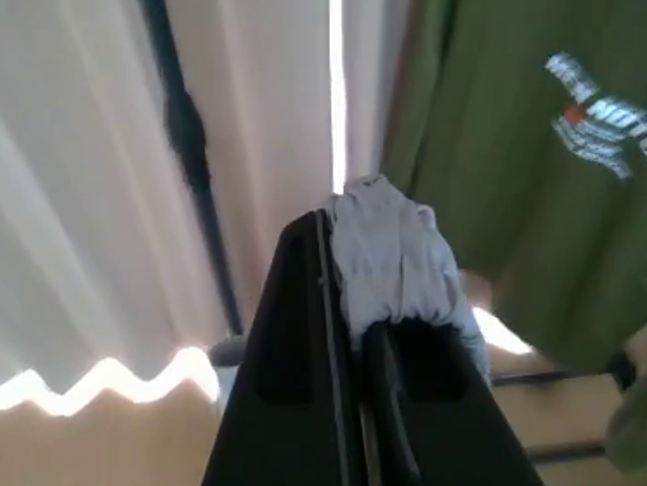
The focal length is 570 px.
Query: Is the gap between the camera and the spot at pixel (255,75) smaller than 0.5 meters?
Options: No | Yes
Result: No
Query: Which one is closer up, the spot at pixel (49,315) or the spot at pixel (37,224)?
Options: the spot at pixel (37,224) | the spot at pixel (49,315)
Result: the spot at pixel (37,224)
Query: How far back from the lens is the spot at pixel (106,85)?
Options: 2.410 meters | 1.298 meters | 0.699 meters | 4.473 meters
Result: 0.699 meters
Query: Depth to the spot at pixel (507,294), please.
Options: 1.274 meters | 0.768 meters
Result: 0.768 meters
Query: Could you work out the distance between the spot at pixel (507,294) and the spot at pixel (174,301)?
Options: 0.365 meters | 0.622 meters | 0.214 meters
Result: 0.622 meters
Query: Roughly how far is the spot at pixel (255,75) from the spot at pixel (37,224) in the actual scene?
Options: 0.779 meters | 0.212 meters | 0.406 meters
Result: 0.406 meters
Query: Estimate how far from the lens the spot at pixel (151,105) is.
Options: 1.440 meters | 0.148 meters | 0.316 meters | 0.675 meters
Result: 0.675 meters
